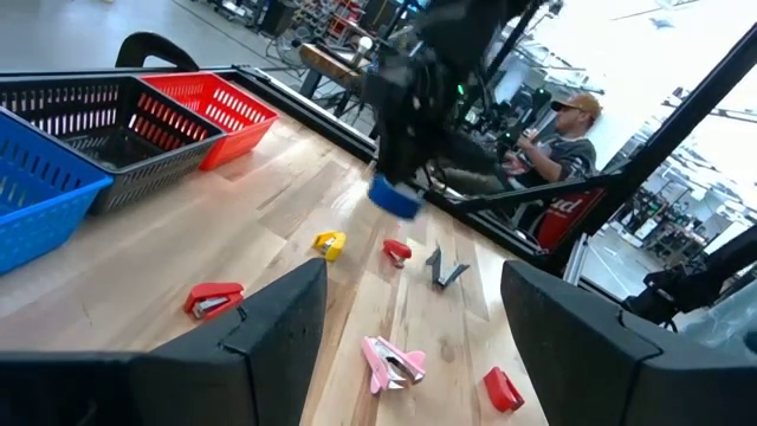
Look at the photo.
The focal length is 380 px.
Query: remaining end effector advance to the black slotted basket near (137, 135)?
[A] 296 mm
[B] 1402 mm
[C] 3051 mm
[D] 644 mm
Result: [A] 296 mm
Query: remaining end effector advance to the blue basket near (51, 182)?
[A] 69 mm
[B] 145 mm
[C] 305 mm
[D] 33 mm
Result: [B] 145 mm
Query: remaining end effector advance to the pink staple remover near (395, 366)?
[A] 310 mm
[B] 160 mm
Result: [B] 160 mm
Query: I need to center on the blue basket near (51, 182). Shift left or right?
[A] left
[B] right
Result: [A] left
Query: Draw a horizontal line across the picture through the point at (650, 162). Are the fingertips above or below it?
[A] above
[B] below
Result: [B] below
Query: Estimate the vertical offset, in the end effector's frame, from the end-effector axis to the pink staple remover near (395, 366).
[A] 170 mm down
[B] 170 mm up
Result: [A] 170 mm down
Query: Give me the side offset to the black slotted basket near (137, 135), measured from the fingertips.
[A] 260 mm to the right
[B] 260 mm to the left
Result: [B] 260 mm to the left
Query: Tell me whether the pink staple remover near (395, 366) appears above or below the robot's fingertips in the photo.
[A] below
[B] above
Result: [A] below
